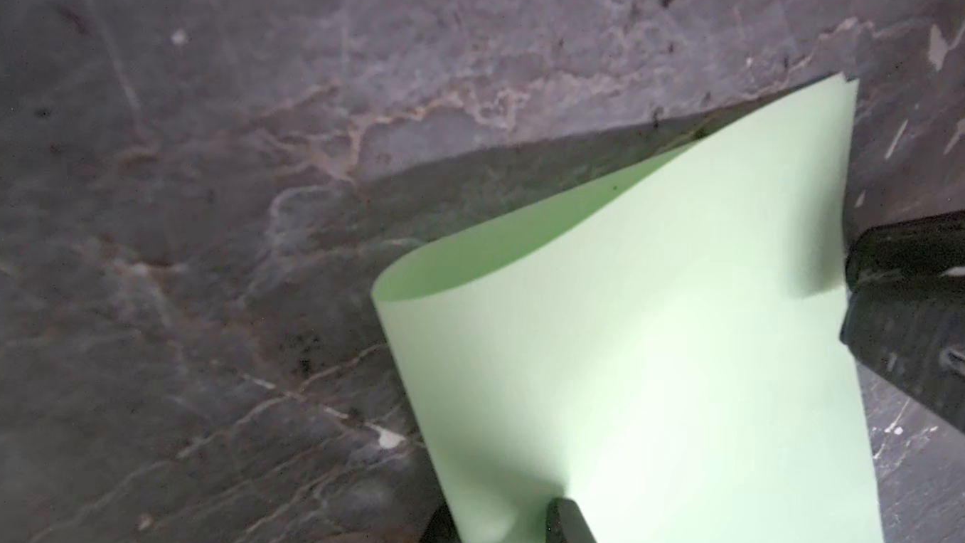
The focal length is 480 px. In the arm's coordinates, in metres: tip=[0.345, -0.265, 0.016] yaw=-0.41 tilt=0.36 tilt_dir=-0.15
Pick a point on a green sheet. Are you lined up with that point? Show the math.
Green sheet: pixel (626, 364)
Spot straight below the gripper: (499, 537)
Offset right in the image ≈ 0.026 m
Offset up in the image ≈ 0.031 m
Image right, in the arm's axes = (cos(yaw), sin(yaw)) = (cos(-0.41), sin(-0.41)) = (0.917, -0.399)
Image up, in the arm's axes = (-sin(yaw), cos(yaw)) = (0.399, 0.917)
Move = offset right × image right + offset up × image up = 0.026 × (0.917, -0.399) + 0.031 × (0.399, 0.917) = (0.036, 0.018) m
Goal = tip + move = (0.345, -0.265) + (0.036, 0.018) = (0.381, -0.247) m
Length of the move = √(0.036² + 0.018²) = 0.040 m
Lined up (within 0.02 m)? 0.040 ≥ 0.02, so no
